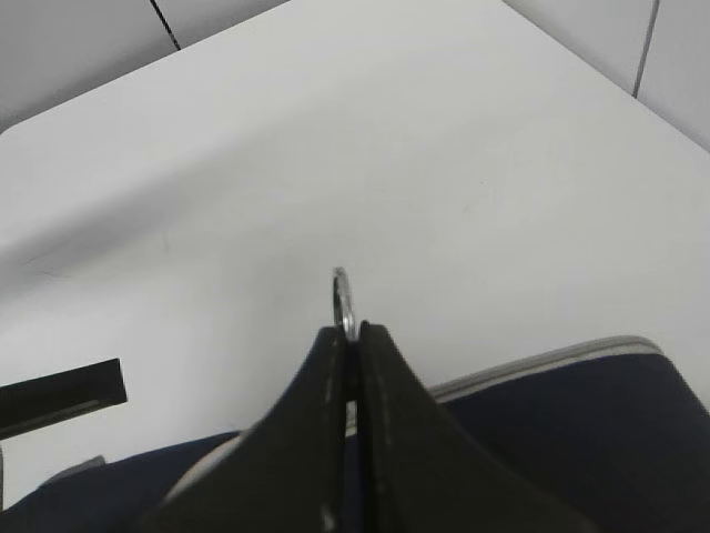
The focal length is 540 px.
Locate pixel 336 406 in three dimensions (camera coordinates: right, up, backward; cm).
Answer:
(-0.3, -2.5, -8.5)

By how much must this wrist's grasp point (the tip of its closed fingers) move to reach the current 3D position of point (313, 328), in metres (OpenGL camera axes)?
(-0.034, -0.039, -0.308)

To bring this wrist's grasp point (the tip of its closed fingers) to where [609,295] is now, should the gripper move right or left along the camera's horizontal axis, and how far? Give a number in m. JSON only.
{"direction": "right", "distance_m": 0.181}

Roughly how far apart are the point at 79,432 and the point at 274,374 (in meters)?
0.155

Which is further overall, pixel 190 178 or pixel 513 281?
pixel 190 178

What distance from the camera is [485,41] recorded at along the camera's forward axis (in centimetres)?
60.8

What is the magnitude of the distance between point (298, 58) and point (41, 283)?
0.381 metres

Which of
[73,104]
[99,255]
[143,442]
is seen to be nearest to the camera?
[143,442]

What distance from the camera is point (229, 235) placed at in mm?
511

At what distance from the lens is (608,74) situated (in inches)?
20.53

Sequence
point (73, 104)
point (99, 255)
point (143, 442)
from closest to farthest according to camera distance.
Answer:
point (143, 442) < point (99, 255) < point (73, 104)

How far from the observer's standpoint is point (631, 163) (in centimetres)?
46.0

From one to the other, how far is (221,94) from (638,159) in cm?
45.9

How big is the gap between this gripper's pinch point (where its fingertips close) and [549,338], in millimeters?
296

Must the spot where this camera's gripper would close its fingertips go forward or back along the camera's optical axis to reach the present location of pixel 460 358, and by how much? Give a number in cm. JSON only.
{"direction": "forward", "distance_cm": 26.6}

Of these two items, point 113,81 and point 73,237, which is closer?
point 73,237

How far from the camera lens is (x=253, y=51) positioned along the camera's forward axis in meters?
0.702

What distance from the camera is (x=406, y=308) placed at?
423mm

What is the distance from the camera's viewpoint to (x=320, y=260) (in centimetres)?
46.9

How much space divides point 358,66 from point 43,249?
0.390 m

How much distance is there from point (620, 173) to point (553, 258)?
10.4cm

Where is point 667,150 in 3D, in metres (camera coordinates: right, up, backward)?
(0.260, 0.080, -0.461)

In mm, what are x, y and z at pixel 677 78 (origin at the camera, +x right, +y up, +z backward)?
(258, 136, -444)

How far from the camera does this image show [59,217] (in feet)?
1.907

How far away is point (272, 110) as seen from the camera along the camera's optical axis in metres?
0.617

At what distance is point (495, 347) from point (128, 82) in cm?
59.4

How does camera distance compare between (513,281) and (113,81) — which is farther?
(113,81)
